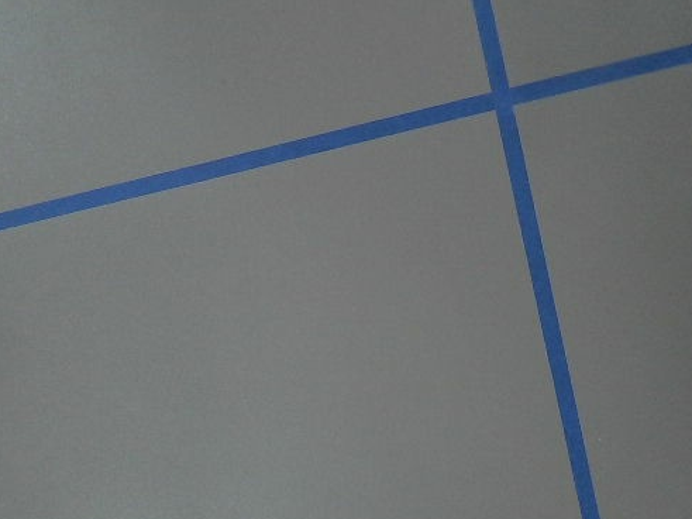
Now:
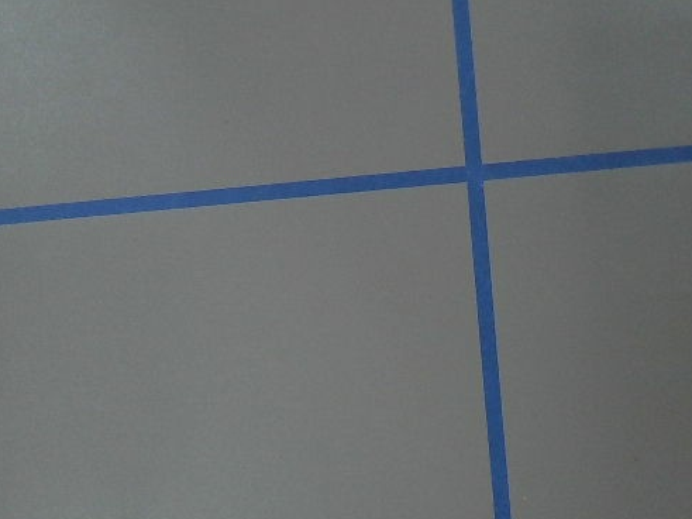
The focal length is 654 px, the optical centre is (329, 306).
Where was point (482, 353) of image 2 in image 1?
[535, 293]
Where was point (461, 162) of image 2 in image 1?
[486, 89]
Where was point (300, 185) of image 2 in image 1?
[315, 140]
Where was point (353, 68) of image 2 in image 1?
[353, 2]
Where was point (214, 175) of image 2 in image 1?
[220, 143]
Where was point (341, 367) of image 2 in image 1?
[386, 329]
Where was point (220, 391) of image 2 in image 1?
[261, 373]
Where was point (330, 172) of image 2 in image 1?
[345, 121]
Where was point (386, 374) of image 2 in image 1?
[435, 330]
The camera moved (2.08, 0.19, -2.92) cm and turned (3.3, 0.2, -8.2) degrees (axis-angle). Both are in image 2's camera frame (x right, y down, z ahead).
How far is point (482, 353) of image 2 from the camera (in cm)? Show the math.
Match in image 1: (535, 293)
Lens distortion: small
Without the rotation = (535, 293) rotated by (-3.3, -0.2, 8.2) degrees = (530, 360)
Disparity in x = 530 - 482 = 48 px
Pixels from centre = 530 - 329 = 201 px
Depth = (focal length * move right - pixels from centre * move ahead) / disparity = (654 * 2.08 - 201 * (-2.92)) / 48 = (1360.32 - (-586.92)) / 48 = 1947.24 / 48 = 40.6 cm
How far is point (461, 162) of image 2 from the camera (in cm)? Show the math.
Match in image 1: (486, 89)
Lens distortion: small
Without the rotation = (486, 89) rotated by (-3.3, -0.2, 8.2) degrees = (507, 154)
Disparity in x = 507 - 461 = 46 px
Pixels from centre = 507 - 329 = 178 px
Depth = (focal length * move right - pixels from centre * move ahead) / disparity = (654 * 2.08 - 178 * (-2.92)) / 46 = (1360.32 - (-519.76)) / 46 = 1880.08 / 46 = 40.9 cm
